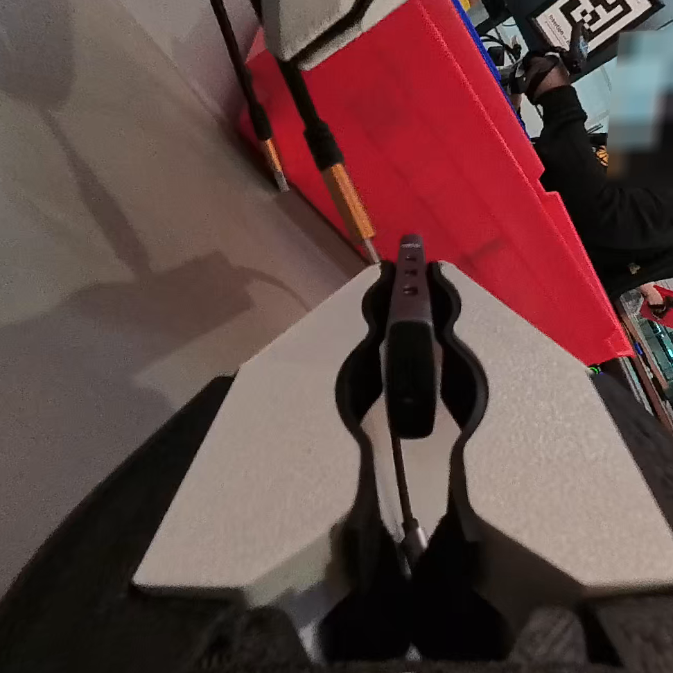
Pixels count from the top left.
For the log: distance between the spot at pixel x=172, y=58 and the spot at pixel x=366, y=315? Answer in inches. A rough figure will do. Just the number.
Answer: 8
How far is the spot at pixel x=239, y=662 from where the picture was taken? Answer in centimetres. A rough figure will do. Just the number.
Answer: 6
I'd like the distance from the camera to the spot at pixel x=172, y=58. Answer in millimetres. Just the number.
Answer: 258
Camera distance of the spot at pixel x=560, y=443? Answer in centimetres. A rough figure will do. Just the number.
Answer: 8
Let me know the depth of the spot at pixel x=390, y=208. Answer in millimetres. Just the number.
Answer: 295
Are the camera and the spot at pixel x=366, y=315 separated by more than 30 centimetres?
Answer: No
